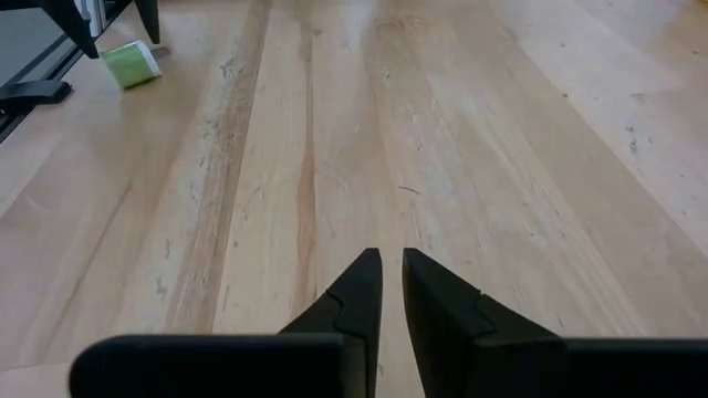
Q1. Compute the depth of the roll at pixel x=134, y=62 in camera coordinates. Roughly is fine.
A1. 30 cm

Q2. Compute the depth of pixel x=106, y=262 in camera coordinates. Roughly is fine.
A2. 19 cm

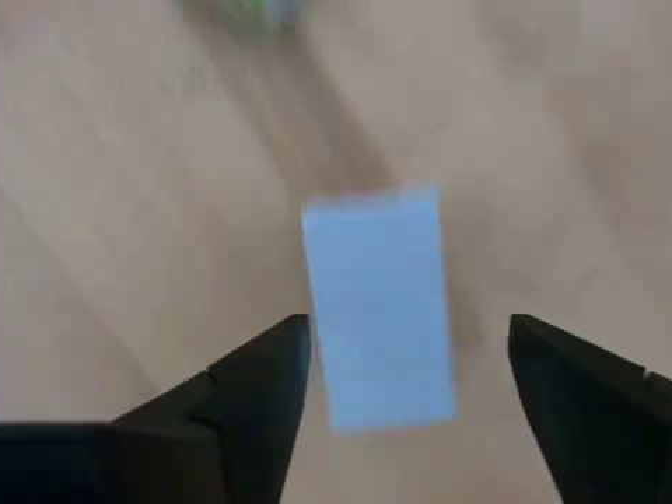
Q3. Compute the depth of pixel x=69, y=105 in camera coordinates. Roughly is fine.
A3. 12 cm

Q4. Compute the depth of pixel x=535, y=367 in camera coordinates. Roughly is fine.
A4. 9 cm

